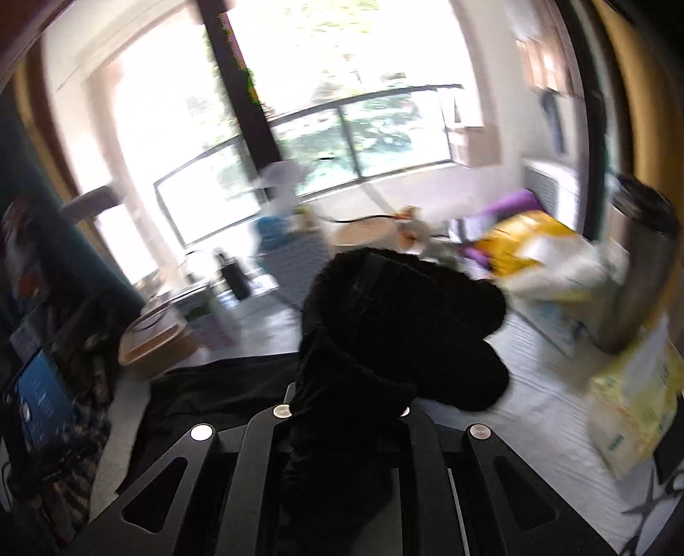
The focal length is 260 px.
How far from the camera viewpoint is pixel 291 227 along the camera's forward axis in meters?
0.345

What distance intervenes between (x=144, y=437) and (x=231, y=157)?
1843mm

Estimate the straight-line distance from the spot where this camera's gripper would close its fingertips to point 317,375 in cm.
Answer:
4.6

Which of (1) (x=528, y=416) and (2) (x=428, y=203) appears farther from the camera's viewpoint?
(2) (x=428, y=203)

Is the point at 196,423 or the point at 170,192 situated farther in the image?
the point at 170,192

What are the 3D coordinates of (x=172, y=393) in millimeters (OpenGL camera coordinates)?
(-251, -152, -331)

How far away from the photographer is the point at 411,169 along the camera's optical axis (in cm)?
179.6

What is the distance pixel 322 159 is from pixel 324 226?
5.361ft

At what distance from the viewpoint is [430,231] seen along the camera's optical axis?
39.1cm

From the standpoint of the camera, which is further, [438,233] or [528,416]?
[438,233]

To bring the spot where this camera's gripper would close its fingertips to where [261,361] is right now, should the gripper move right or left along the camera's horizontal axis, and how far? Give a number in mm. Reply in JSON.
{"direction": "left", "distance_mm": 100}

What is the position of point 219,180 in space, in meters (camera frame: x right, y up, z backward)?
(-0.864, 0.840, -1.693)

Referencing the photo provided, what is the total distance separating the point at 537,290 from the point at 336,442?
23.7cm

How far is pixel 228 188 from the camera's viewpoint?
173.4cm

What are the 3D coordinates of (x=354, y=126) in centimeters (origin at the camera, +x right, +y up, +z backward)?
(13.1, 119.4, -160.8)

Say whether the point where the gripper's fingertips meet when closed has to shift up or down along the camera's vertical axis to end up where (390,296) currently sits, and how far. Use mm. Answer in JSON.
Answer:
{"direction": "up", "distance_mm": 36}

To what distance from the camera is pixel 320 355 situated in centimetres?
8.5

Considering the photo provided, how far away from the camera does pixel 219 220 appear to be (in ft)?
6.135

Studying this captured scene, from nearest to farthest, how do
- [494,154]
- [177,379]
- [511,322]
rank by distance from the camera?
[511,322], [177,379], [494,154]

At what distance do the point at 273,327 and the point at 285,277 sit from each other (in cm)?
10.1

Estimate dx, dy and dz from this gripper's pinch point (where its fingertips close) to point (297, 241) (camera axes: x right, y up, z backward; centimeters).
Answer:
(-5.1, 10.4, -20.4)

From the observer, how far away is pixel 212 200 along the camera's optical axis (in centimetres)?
177.5

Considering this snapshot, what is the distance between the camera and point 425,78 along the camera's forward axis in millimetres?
1388

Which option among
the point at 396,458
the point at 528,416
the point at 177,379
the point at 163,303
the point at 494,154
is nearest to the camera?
the point at 396,458

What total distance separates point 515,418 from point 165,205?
2.343 meters

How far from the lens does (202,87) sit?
4.048 ft

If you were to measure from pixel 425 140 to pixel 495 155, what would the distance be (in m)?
0.562
